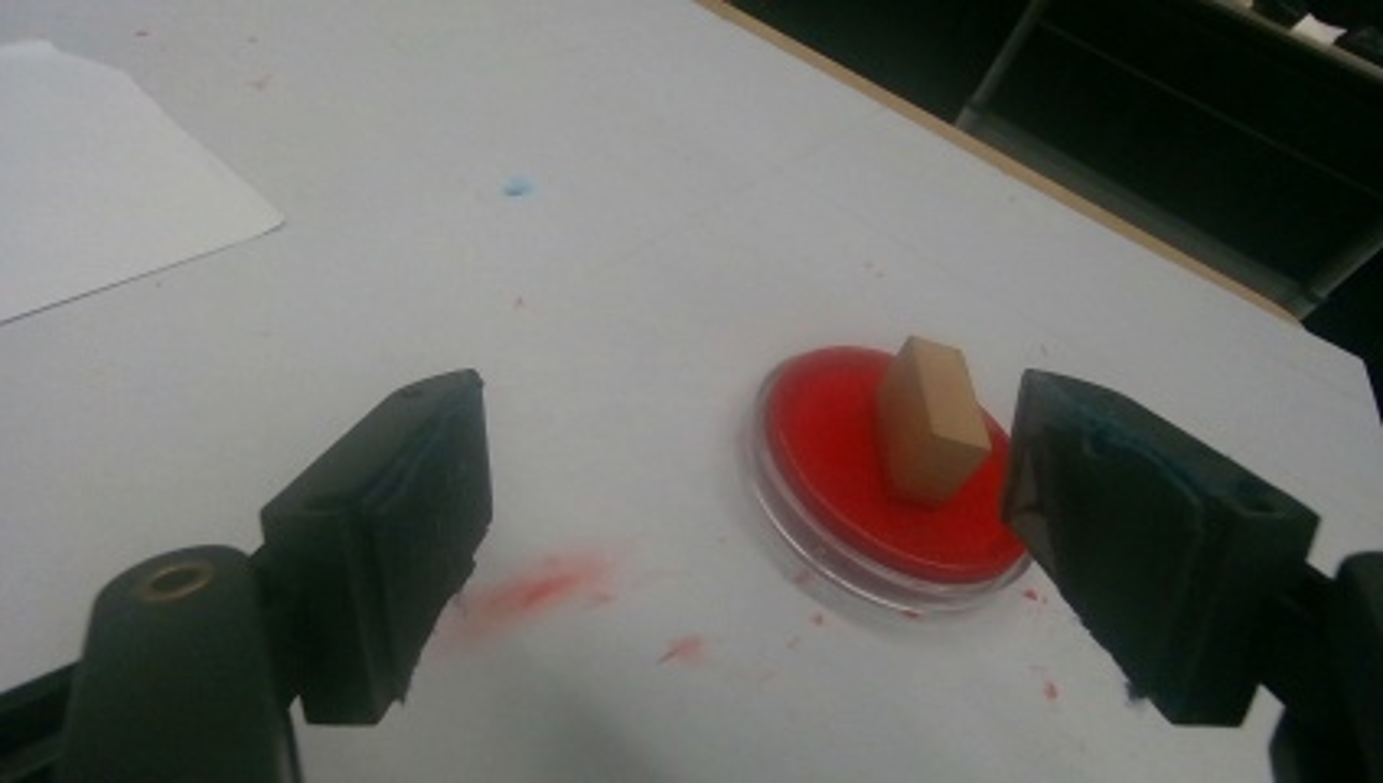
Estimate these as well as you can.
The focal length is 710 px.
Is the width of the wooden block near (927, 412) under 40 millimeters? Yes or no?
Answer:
yes
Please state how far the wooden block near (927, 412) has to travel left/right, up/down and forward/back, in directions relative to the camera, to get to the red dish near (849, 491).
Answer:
left 16 millimeters, then down 19 millimeters, then forward 7 millimeters
